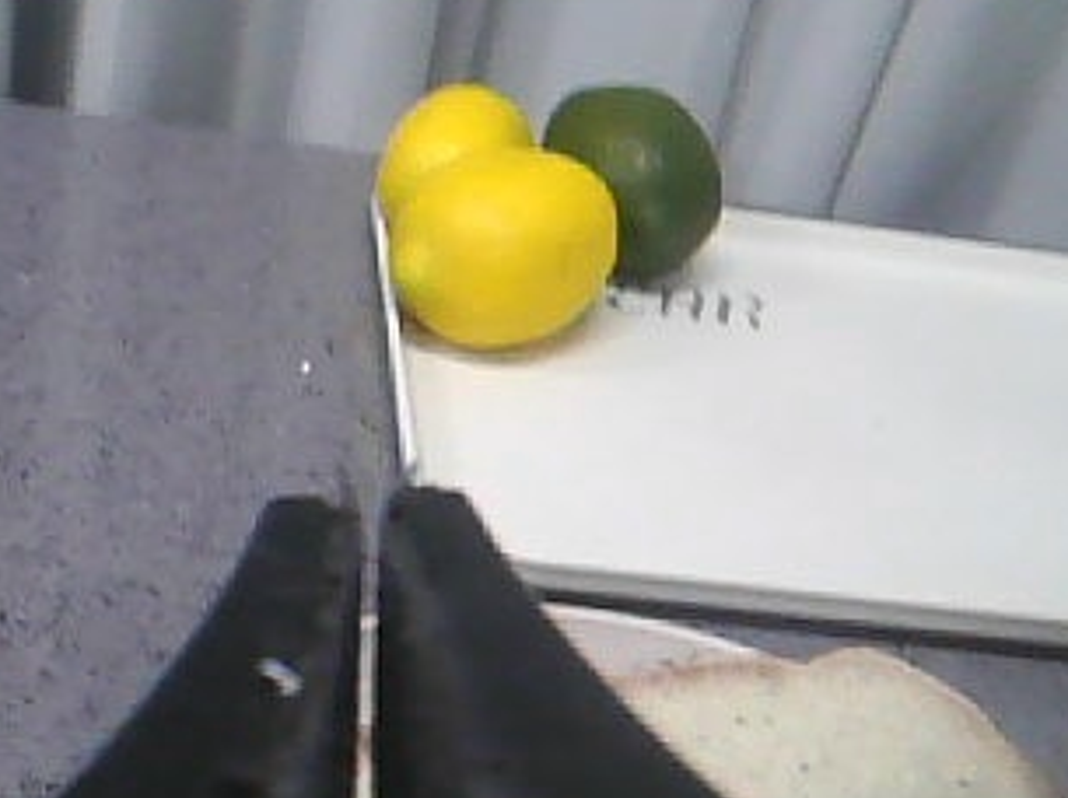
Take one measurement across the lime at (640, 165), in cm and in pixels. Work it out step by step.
Real size ~ 6.9 cm
Edges: (600, 89), (688, 257)
Size in pixels = sqrt((688 - 600)**2 + (257 - 89)**2) = 190 px
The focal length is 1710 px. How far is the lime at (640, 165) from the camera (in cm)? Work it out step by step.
Distance from the camera = focal length * real size / size in pixels = 1710 * 6.9 / 190 = 62.1 cm
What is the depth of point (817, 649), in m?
0.433
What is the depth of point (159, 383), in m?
0.512
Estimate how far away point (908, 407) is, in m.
0.570
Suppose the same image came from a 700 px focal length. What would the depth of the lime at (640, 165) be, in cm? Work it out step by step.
Distance from the camera = focal length * real size / size in pixels = 700 * 6.9 / 190 = 25.4 cm
